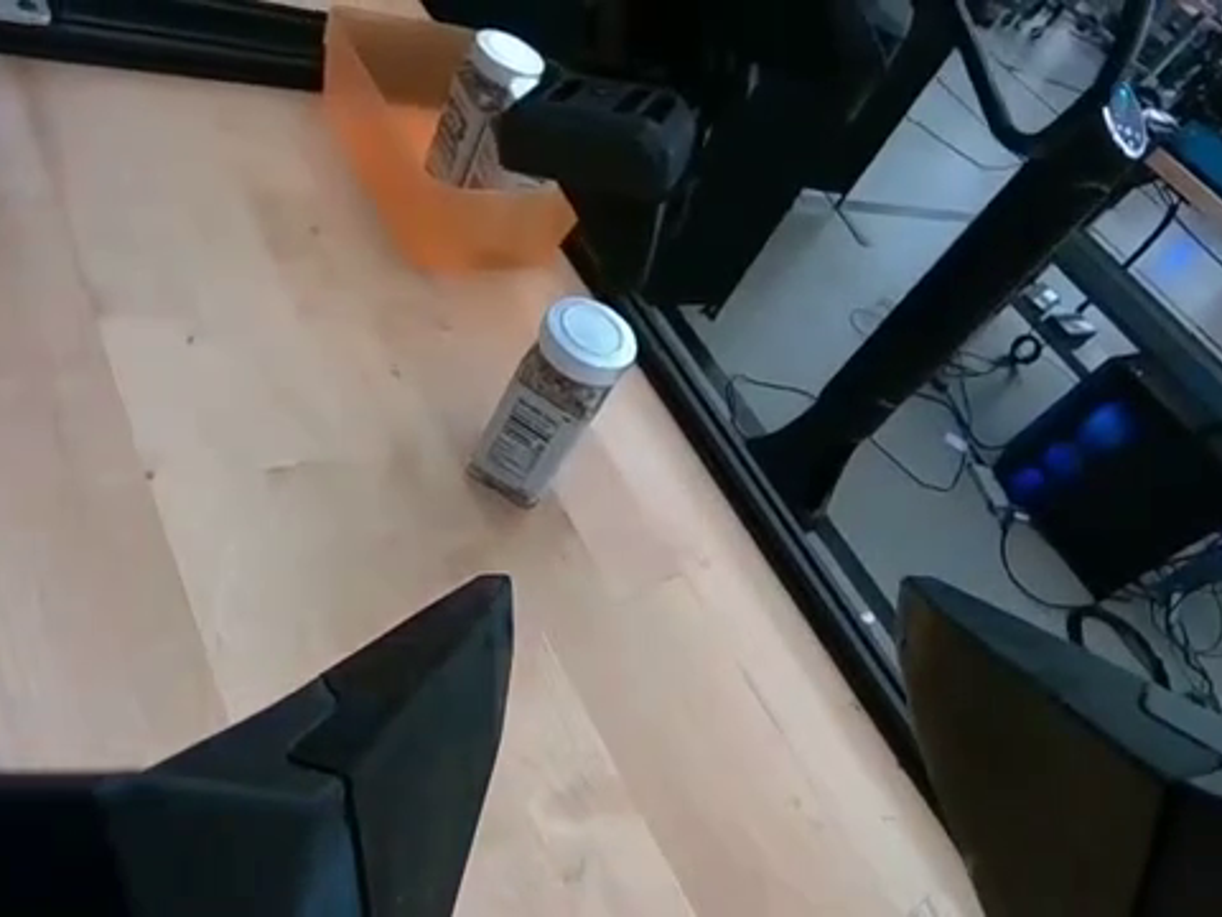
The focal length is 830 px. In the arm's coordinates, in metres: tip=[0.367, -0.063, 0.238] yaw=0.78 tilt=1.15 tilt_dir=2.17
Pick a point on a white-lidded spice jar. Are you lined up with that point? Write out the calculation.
White-lidded spice jar: at (579, 360)
Going straight down, the gripper lands: below the picture
Gap right in the picture ~ 0.024 m
Gap up in the picture ~ 0.219 m
Picture right, in the arm's axes = (cos(yaw), sin(yaw)) = (cos(0.78), sin(0.78)) = (0.711, 0.703)
Picture up, in the arm's axes = (-sin(yaw), cos(yaw)) = (-0.703, 0.711)
Move = gap right * picture right + gap up * picture up = 0.024 * (0.711, 0.703) + 0.219 * (-0.703, 0.711) = (-0.137, 0.173) m
New position = tip + move = (0.367, -0.063) + (-0.137, 0.173) = (0.230, 0.110) m
Length of the move = sqrt((-0.137)**2 + 0.173**2) = 0.221 m
Lined up (within 0.02 m)? 0.221 >= 0.02, so no
